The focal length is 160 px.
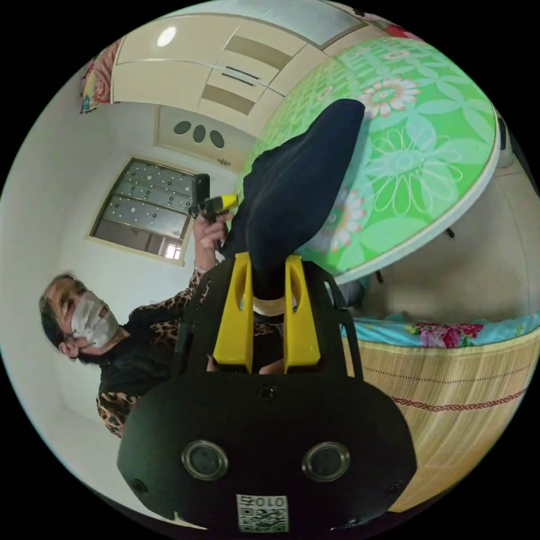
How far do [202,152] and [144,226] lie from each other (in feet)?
5.186

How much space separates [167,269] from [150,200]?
1.228 m

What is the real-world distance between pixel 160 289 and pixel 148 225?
3.451ft

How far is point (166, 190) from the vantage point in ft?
6.918

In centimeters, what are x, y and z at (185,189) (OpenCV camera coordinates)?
(-150.6, -151.8, 226.6)

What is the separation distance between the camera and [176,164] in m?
2.111

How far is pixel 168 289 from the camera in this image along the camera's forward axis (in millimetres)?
2110

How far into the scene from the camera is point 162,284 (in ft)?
6.764

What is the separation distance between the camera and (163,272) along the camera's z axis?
2077 millimetres

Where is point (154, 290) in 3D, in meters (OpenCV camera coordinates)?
(-1.764, 0.214, 1.997)

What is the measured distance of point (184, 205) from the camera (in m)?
2.285

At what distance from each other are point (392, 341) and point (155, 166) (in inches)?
140.91

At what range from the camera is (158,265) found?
204.0 cm

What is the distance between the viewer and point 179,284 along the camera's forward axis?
2.198 metres

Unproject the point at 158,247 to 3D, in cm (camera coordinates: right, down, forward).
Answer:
(-176.9, -44.8, 208.1)

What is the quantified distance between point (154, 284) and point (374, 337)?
262.9 cm

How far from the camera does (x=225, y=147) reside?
1.967 m
